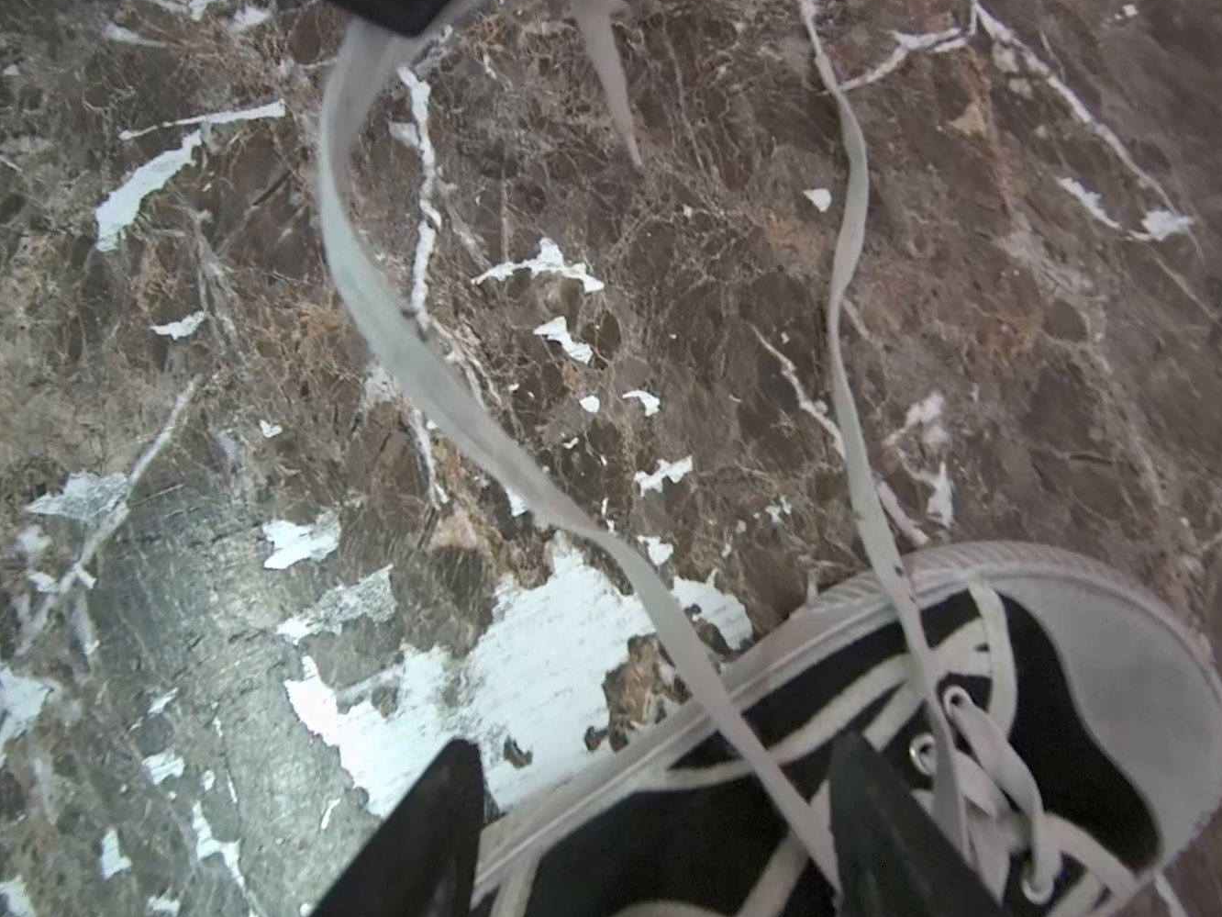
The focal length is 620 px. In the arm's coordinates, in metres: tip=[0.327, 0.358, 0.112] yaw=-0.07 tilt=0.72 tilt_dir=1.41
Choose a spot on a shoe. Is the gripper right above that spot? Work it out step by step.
Shoe: pixel (656, 857)
Spot straight below the gripper: (622, 679)
Error right in the image: about 0.005 m
Error up in the image: about -0.024 m
Image right, in the arm's axes = (cos(yaw), sin(yaw)) = (cos(-0.07), sin(-0.07)) = (0.998, -0.070)
Image up, in the arm's axes = (-sin(yaw), cos(yaw)) = (0.070, 0.998)
Move = error right * image right + error up * image up = 0.005 * (0.998, -0.070) + (-0.024) * (0.070, 0.998) = (0.003, -0.024) m
New position = tip + move = (0.327, 0.358) + (0.003, -0.024) = (0.330, 0.334) m
Distance to move = sqrt(0.003^2 + (-0.024)^2) = 0.024 m
Lined up (within 0.02 m)? 0.024 >= 0.02, so no
